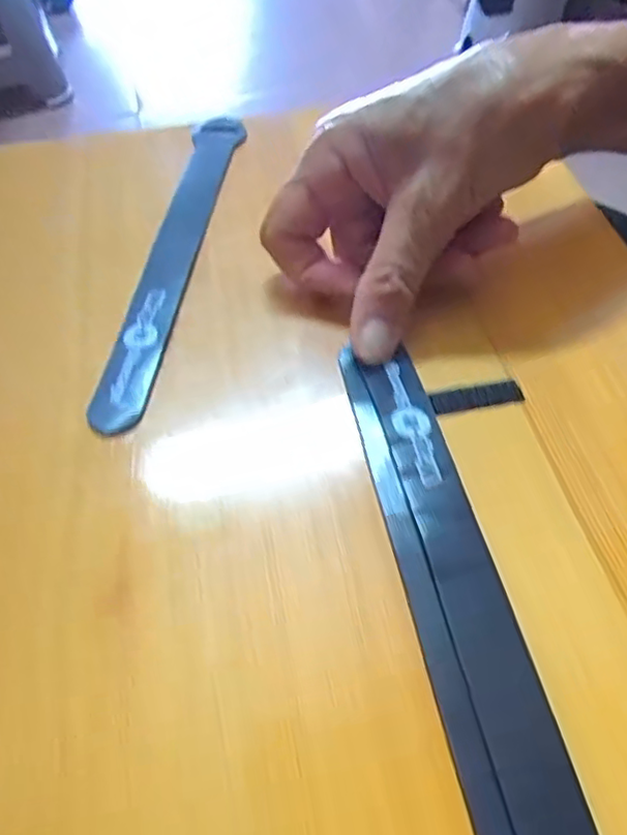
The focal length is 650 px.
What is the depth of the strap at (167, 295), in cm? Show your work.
Opposite edges: (228, 117), (105, 436)
Physical size ≈ 14.6 cm
Size in the image = √((228 - 105)² + (436 - 117)²) = 342 px
Distance from the camera = focal length × physical size / size in the image = 650 × 14.6 / 342 = 27.7 cm
